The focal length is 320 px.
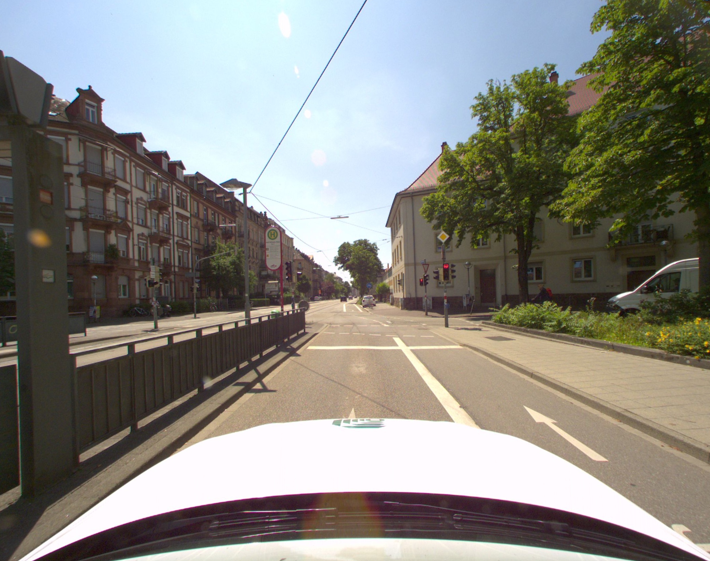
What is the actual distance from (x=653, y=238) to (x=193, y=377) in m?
26.4

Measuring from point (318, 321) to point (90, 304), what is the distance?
21.0 m

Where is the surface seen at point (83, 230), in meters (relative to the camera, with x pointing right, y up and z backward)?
(-22.38, 4.00, -26.66)

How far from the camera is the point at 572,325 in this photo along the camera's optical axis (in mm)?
8875

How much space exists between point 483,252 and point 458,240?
7.70 ft

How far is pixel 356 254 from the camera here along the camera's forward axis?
58169 millimetres

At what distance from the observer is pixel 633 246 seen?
20.4 m

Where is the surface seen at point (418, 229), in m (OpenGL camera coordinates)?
(5.61, 4.40, -28.69)

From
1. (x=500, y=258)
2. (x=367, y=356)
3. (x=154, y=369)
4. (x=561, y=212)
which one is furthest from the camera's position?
(x=500, y=258)

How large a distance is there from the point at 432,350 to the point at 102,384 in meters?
7.52

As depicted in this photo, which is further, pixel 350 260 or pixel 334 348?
pixel 350 260

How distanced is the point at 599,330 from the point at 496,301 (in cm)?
1804

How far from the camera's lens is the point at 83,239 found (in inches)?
1051

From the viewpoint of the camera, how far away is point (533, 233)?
24.6 meters

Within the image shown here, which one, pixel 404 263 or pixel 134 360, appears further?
pixel 404 263

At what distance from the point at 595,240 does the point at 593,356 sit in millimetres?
19633

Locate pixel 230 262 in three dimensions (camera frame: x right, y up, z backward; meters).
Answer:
(-16.26, 2.29, -42.01)

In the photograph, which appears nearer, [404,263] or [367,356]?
[367,356]

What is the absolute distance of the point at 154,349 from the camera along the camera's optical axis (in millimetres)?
3742

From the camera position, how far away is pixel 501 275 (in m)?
25.6

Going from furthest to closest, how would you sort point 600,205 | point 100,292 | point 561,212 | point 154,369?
point 100,292 → point 561,212 → point 600,205 → point 154,369

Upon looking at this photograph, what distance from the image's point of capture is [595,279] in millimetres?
22028

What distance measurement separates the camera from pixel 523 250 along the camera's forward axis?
81.1 feet
